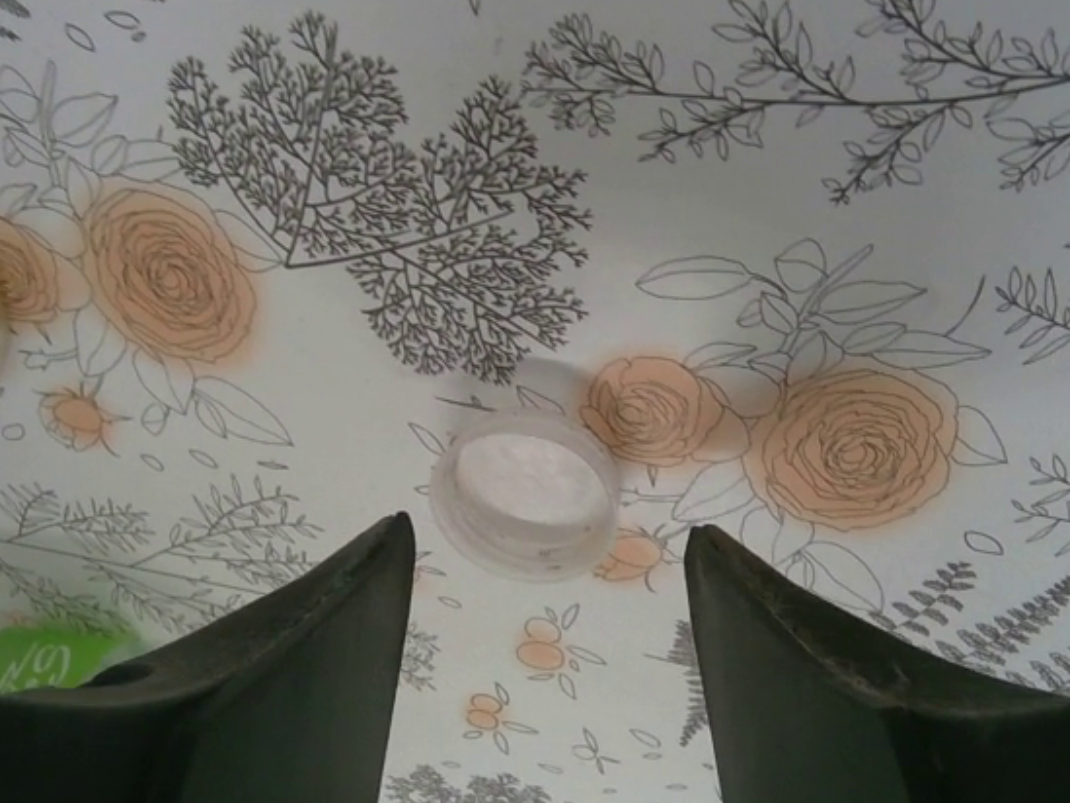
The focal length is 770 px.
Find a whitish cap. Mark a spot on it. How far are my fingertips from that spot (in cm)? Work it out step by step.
Where the fingertips would meet: pixel (548, 534), depth ≈ 14.9 cm
Whitish cap: pixel (525, 494), depth ≈ 17.6 cm
Ahead = object depth - fingertip depth = 17.6 - 14.9 = 2.7 cm
Right of the fingertips ≈ -0.6 cm
Down from the fingertips ≈ -0.6 cm
Distance = √(ahead² + right² + down²) = √(2.7² + (-0.6)² + (-0.6)²) = 2.8 cm
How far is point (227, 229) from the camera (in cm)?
15.4
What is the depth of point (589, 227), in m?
0.14
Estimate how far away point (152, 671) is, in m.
0.07
